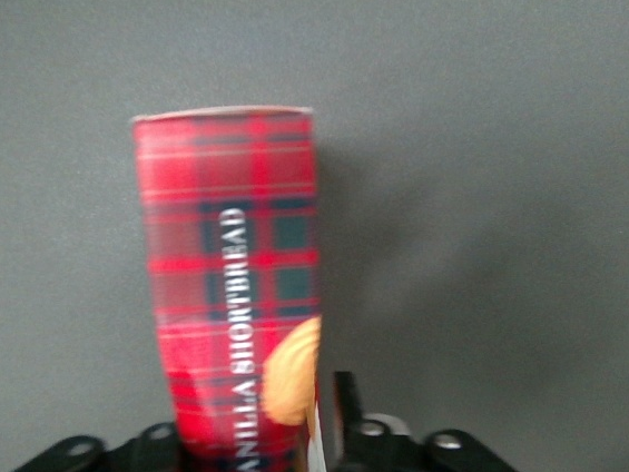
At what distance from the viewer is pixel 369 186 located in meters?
0.198

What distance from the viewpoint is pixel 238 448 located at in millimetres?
108

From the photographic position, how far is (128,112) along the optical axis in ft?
0.631

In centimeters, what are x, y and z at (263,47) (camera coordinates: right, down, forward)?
(-2.2, -8.2, 19.0)

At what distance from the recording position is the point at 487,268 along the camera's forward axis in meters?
0.203

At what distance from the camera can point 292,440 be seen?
11.1 cm

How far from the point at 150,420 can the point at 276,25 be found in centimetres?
19.5

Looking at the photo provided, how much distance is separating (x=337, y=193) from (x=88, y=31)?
13.0 centimetres

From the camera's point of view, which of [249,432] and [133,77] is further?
[133,77]

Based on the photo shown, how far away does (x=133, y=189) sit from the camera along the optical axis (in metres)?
0.196

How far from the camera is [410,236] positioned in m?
0.200

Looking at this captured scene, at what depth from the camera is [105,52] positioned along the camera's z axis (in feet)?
0.622

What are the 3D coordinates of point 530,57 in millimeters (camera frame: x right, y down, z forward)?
(95, -78, 193)

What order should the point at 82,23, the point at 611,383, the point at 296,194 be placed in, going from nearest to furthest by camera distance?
the point at 296,194
the point at 82,23
the point at 611,383

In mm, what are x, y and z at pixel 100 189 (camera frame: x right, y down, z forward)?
(-98, -21, 196)

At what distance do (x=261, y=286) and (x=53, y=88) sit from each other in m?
0.157

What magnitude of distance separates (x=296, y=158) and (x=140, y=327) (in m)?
0.144

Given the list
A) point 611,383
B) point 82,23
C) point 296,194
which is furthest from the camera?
point 611,383

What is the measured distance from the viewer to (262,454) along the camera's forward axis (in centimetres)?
10.9

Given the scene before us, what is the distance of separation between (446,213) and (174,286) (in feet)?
0.453

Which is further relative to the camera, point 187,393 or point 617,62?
point 617,62

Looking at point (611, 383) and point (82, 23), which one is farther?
point (611, 383)

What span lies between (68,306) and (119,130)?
0.087m
